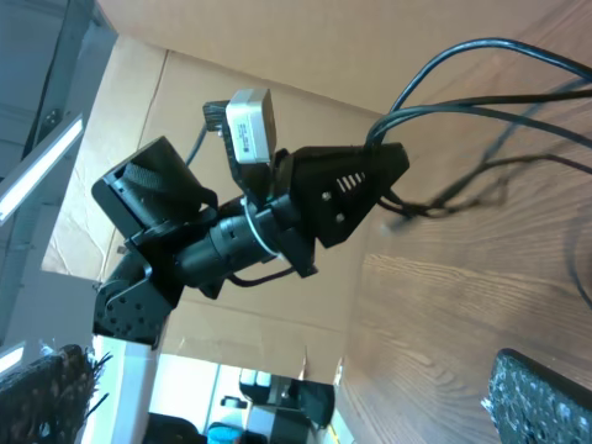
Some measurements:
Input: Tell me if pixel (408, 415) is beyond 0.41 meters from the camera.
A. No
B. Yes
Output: B
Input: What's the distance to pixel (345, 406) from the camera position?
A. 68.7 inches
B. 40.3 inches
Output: B
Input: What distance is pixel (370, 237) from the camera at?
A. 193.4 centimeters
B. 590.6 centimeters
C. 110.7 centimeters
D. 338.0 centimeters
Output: C
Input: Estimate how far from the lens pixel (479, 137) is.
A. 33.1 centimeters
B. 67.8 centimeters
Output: B
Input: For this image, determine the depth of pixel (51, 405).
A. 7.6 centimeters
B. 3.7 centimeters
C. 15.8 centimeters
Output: A
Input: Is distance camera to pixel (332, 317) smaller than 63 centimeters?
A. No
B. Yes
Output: A
